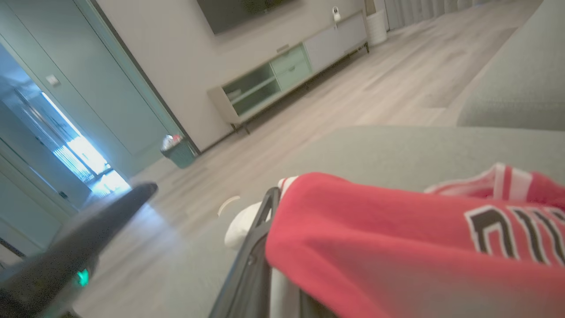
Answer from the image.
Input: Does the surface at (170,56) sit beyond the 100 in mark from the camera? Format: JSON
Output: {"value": false}
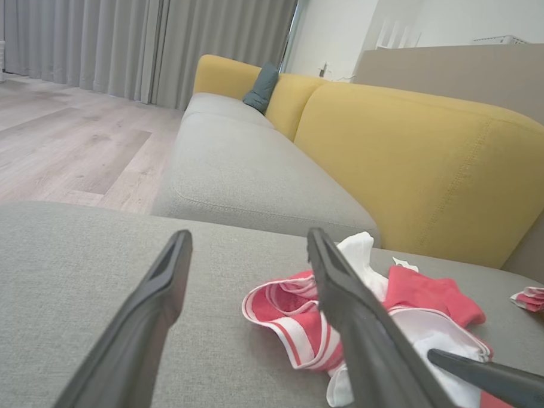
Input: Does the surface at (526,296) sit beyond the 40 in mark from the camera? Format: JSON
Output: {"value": false}
